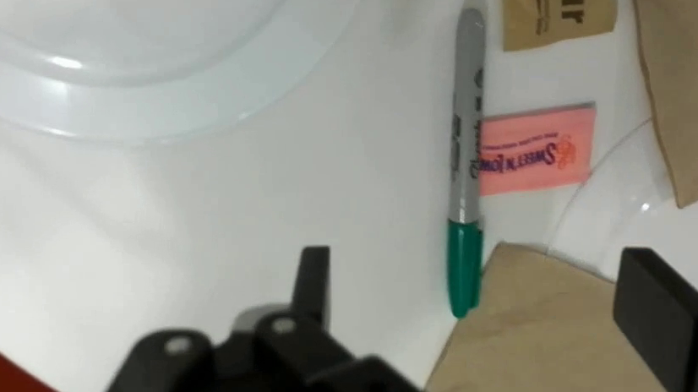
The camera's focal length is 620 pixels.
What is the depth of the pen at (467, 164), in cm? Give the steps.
Actual size ≈ 13.7 cm
Opposite edges: (462, 317), (473, 9)
Apparent size = √((473 - 462)² + (317 - 9)²) = 308 px
Depth = focal length · actual size / apparent size = 620 · 13.7 / 308 = 27.6 cm
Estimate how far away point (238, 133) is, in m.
0.238
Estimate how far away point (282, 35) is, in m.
0.225
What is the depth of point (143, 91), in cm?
22.3
